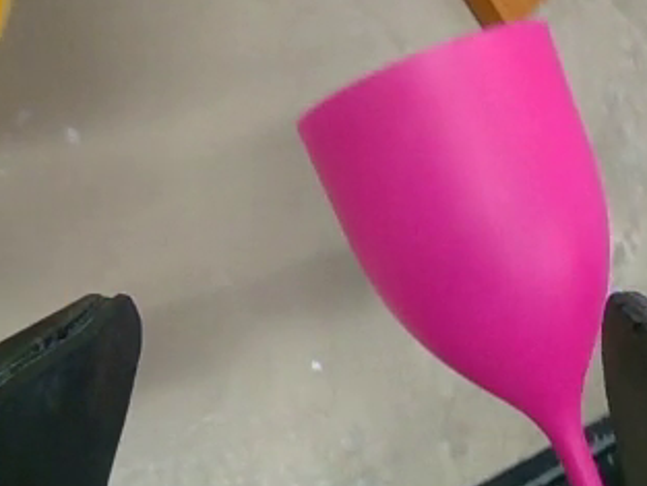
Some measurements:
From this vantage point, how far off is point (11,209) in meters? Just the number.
0.385
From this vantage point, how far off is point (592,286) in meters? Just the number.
0.249
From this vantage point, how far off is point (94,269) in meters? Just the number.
0.403
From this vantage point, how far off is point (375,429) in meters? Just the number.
0.479
